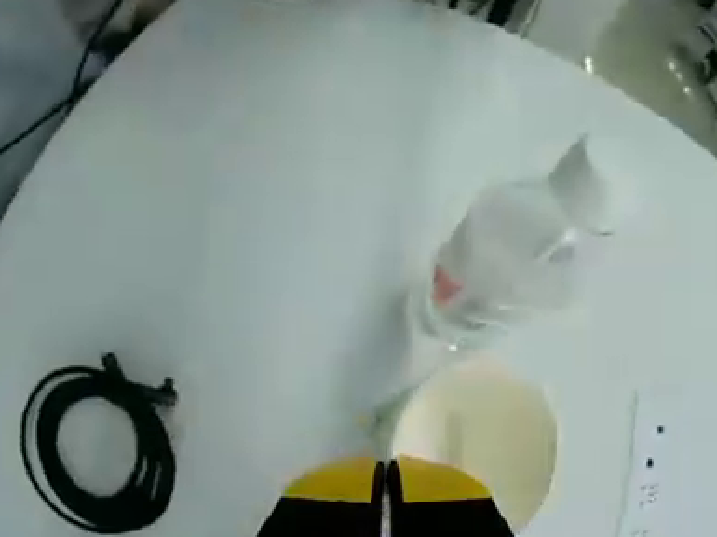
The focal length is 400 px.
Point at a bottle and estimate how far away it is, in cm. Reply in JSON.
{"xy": [511, 260], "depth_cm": 14.6}
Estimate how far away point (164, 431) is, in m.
0.188
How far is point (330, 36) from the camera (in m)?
0.363
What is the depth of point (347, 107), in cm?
32.5
